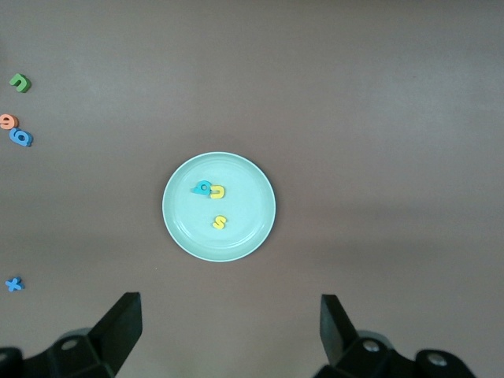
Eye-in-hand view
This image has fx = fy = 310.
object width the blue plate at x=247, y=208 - 198 millimeters
